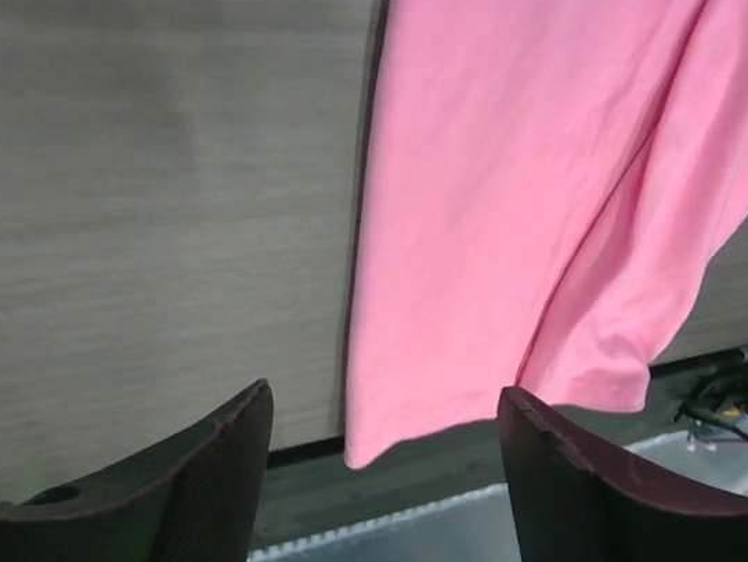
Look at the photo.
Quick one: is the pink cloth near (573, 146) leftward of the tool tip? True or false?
False.

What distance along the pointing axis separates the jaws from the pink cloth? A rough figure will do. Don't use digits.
Twelve centimetres.

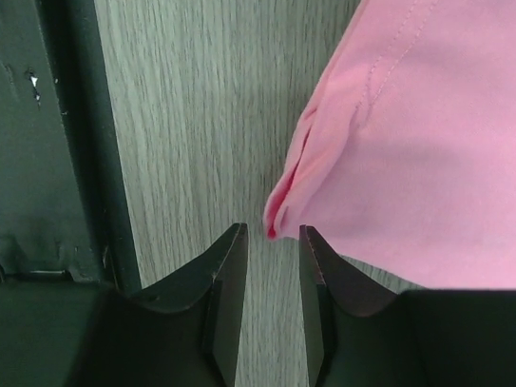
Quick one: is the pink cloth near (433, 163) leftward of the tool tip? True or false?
False.

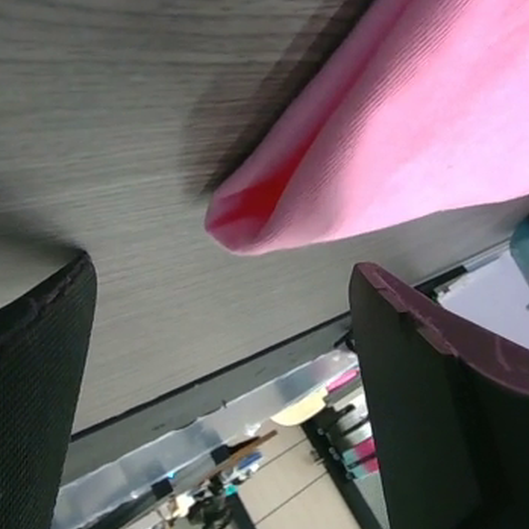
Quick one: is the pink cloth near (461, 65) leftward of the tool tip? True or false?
False.

